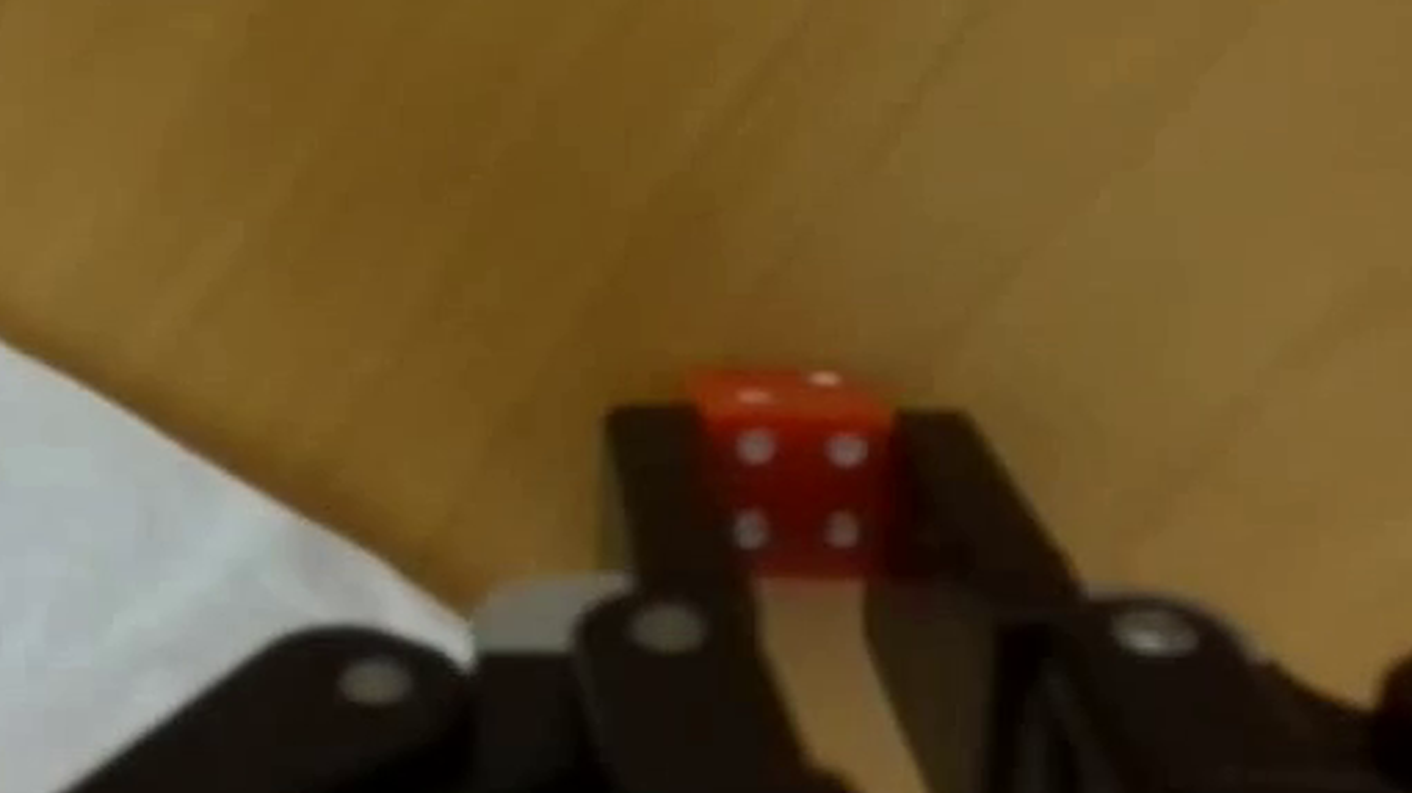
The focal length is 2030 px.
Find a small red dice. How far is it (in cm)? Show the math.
Location: (805, 487)
Edge pixels: (791, 373), (798, 577)
Apparent size = sqrt((798 - 791)^2 + (577 - 373)^2) = 204 px
Real size ≈ 1.7 cm
Distance from the camera = focal length * real size / apparent size = 2030 * 1.7 / 204 = 16.9 cm
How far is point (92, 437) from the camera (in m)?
0.17
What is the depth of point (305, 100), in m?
0.17
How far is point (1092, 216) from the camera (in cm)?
17.5
